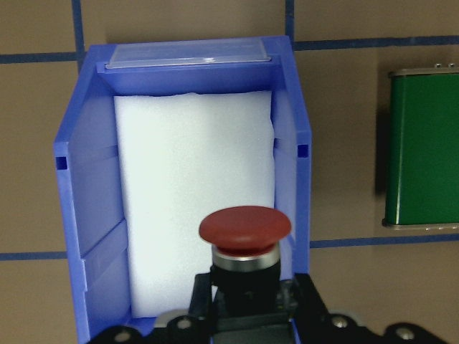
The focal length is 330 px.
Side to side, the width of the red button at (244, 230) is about 4.0 centimetres.
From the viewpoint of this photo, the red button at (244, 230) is 13.8 centimetres away.
